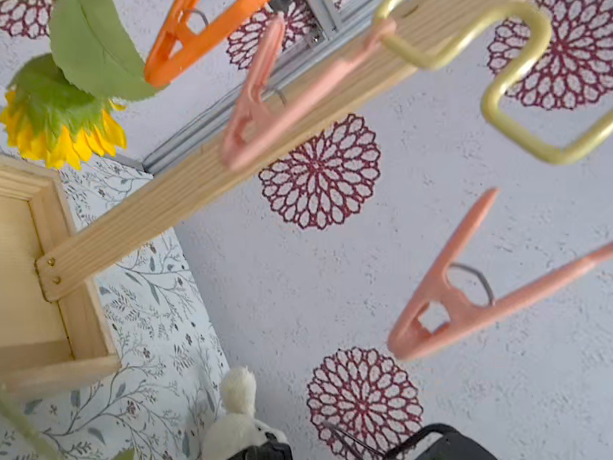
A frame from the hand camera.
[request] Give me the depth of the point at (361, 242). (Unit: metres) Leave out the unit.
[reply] 0.870
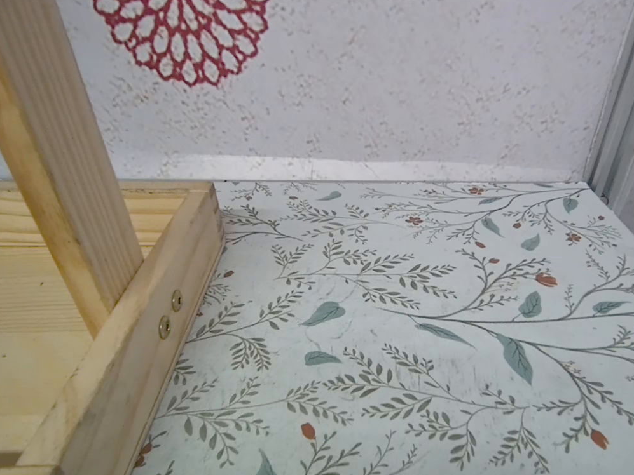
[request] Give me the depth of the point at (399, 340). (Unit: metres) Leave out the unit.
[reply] 0.279
